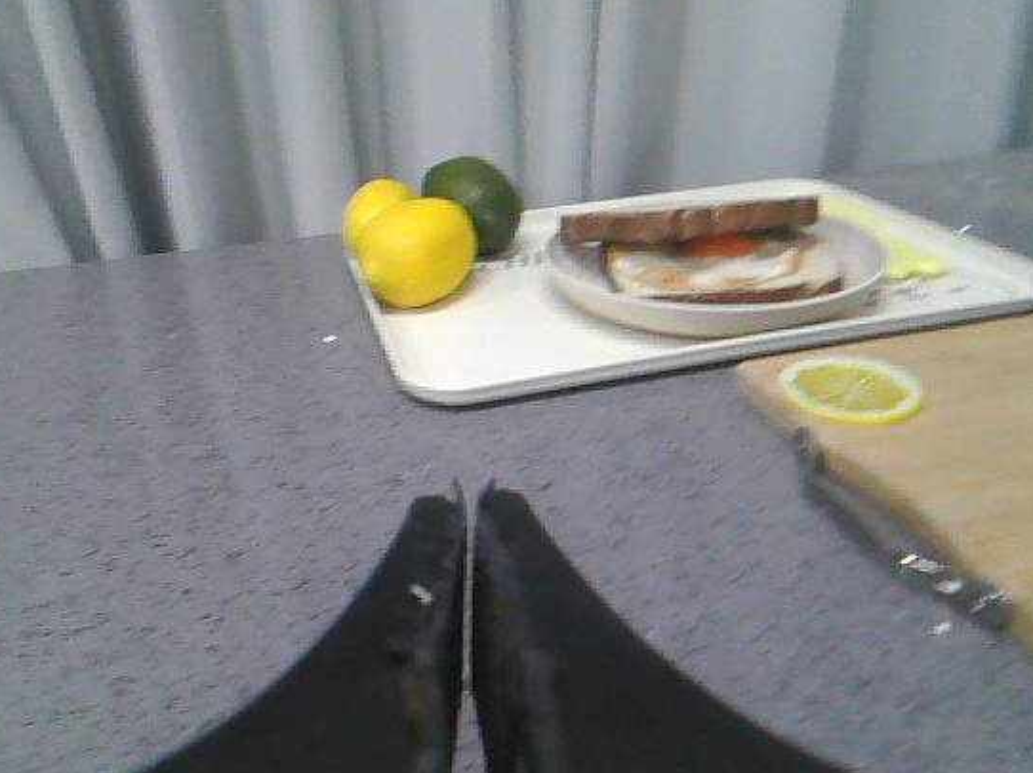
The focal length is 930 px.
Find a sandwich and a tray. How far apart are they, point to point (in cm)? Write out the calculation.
Sandwich: pixel (740, 250), depth ≈ 55.1 cm
Tray: pixel (507, 339), depth ≈ 52.5 cm
Gap across the image ≈ 14.8 cm
Depth gap = 55.1 - 52.5 = 2.6 cm
Distance = sqrt(gap across the image^2 + depth gap^2) = sqrt(14.8^2 + 2.6^2) = 15.0 cm
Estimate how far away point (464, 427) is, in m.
0.438
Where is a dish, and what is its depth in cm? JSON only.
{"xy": [858, 263], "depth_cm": 55.2}
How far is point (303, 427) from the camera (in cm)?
45.0
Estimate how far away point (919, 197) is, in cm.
72.0
